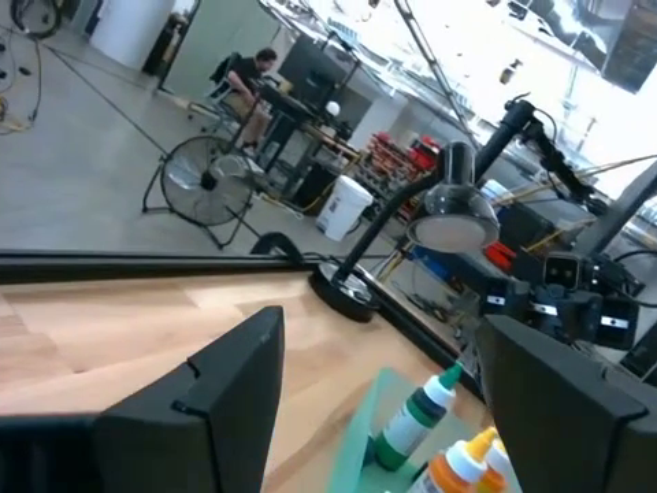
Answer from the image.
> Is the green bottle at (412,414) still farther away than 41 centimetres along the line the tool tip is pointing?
no
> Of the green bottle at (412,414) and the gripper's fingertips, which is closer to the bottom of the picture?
The green bottle at (412,414) is nearer the bottom of the picture than the gripper's fingertips.
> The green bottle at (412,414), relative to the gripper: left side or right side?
That's right.
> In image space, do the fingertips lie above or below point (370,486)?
In the image, the fingertips are above point (370,486).
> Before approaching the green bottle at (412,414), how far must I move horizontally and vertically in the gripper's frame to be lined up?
It's 4.8 centimetres right and 20.9 centimetres down in the gripper's frame.
